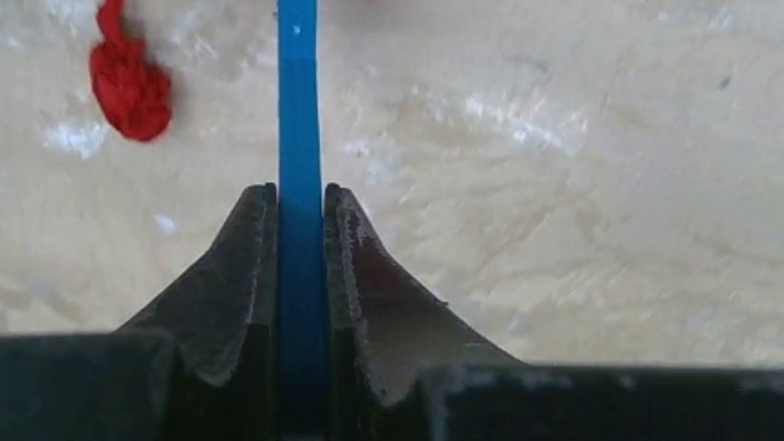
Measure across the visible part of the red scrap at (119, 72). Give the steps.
Real span: about 2.1 cm
Edge pixels: (93, 88), (145, 58)
Apparent span = sqrt((145 - 93)^2 + (88 - 58)^2) = 60 px
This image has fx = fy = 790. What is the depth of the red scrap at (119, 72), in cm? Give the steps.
Distance = focal length * real span / apparent span = 790 * 2.1 / 60 = 27.6 cm
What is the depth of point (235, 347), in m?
0.077
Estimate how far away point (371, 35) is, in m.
0.282
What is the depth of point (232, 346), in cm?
7.8
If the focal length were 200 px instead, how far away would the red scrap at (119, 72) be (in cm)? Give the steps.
Distance = focal length * real span / apparent span = 200 * 2.1 / 60 = 7.0 cm
